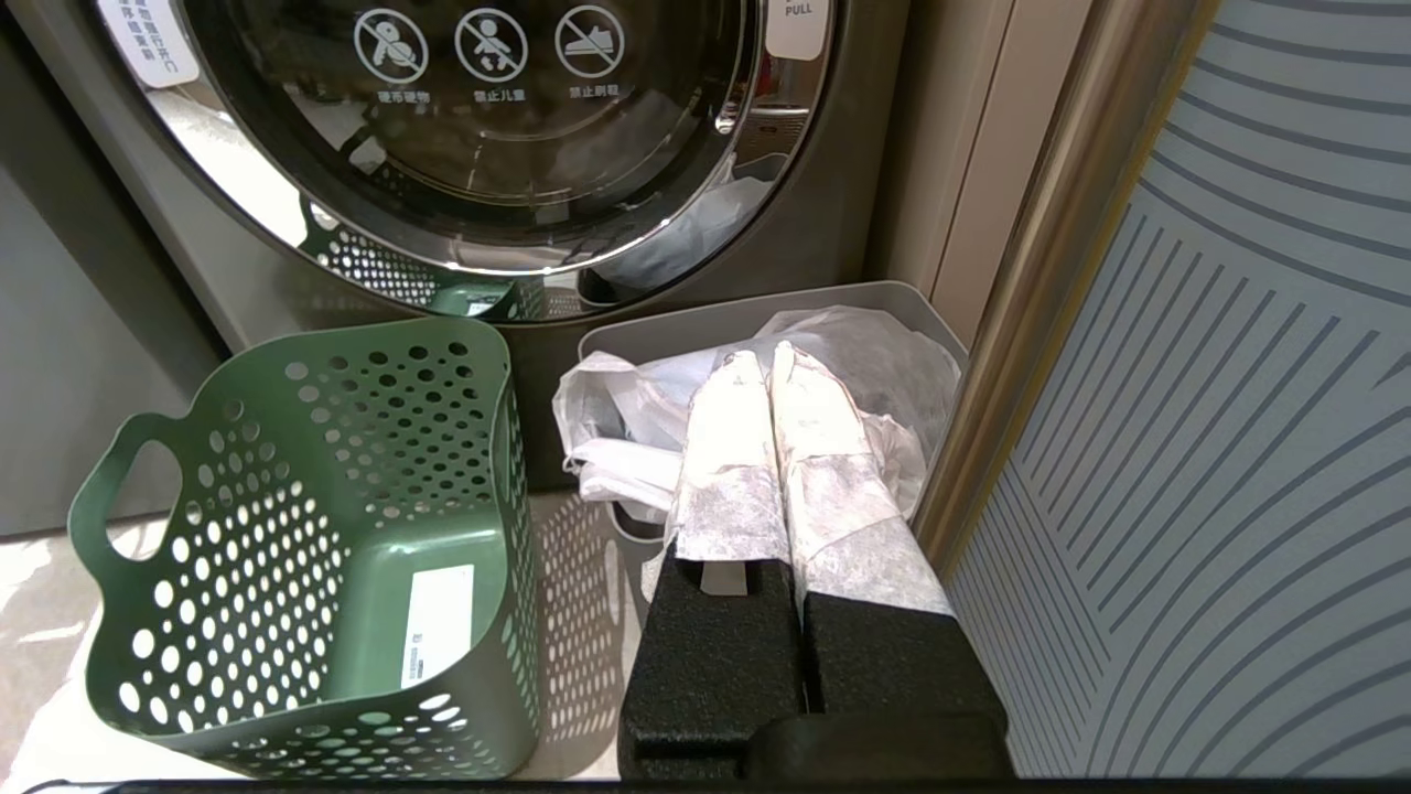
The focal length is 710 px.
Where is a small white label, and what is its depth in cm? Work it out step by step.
Location: (443, 588)
Opposite edges: (407, 624), (471, 628)
Apparent size = sqrt((471 - 407)^2 + (628 - 624)^2) = 64 px
True size ≈ 7.3 cm
Distance from the camera = focal length * true size / apparent size = 710 * 7.3 / 64 = 81.0 cm
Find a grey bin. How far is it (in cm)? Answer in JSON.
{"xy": [644, 340], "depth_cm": 72.0}
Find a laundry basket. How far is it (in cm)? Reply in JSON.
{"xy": [315, 646], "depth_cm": 73.7}
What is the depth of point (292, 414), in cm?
71.8
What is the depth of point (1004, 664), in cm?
46.1
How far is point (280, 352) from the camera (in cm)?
68.3
